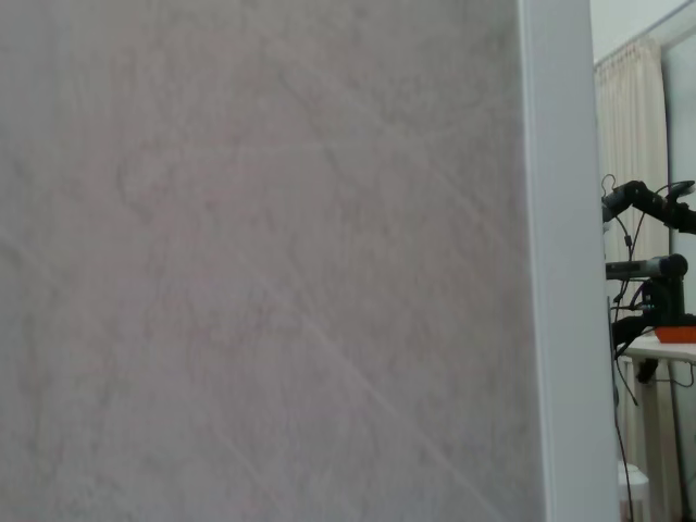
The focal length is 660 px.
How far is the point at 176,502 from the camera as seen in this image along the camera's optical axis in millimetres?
484

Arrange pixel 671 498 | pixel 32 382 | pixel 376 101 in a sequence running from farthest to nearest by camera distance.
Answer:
pixel 671 498 > pixel 376 101 > pixel 32 382

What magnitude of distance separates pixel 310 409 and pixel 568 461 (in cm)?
20.6

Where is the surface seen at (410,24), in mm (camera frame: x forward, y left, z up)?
(541, -45, 194)

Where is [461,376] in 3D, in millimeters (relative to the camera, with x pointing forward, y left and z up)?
(523, -85, -91)

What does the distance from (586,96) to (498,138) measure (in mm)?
78

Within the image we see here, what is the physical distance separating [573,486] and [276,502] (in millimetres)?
230

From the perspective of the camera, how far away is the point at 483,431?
1.717 ft

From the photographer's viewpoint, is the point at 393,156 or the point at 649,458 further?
the point at 649,458

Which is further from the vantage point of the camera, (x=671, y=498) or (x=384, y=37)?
(x=671, y=498)

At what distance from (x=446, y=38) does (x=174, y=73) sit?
0.722 feet

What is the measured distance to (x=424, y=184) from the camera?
530 mm

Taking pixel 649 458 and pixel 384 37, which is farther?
pixel 649 458

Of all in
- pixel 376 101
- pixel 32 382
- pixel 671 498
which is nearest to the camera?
pixel 32 382

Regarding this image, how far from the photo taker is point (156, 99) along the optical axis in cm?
50.1

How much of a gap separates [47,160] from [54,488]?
236mm

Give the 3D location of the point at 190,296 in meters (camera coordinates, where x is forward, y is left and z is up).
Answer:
(0.494, 0.123, -0.025)

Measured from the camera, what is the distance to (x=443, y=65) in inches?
21.36

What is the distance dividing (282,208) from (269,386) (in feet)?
0.448

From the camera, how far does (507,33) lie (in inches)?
21.89

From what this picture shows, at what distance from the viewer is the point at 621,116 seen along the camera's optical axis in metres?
4.175

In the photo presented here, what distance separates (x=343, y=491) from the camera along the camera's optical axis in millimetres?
503

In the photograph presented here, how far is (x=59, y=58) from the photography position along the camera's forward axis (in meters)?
0.493
